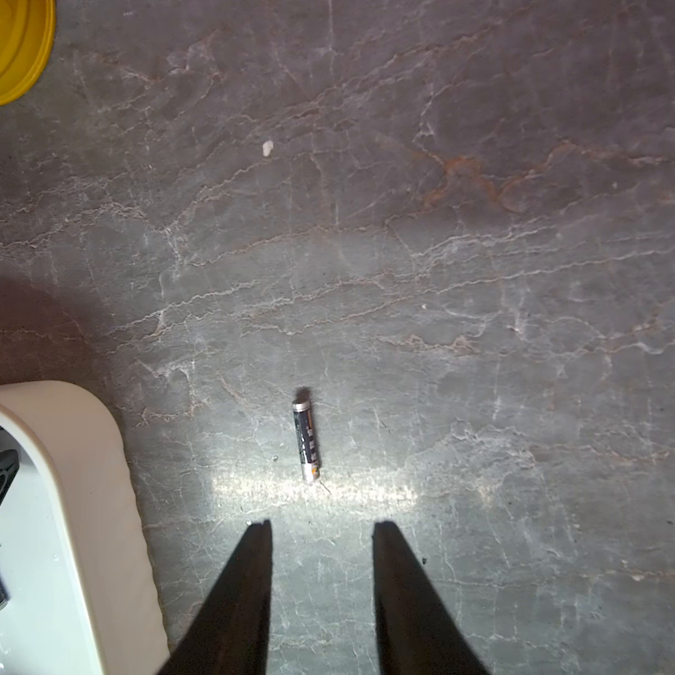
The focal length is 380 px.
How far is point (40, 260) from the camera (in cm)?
22.5
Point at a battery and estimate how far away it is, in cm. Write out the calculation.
Position in the image: (302, 406)
Endpoints: (300, 400), (313, 482)
Span in the image = sqrt((313 - 300)^2 + (482 - 400)^2) = 83 px
Actual span ≈ 4.4 cm
Depth = focal length * actual span / span in the image = 380 * 4.4 / 83 = 20.1 cm
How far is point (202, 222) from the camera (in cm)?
20.8
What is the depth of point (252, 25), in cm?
19.0
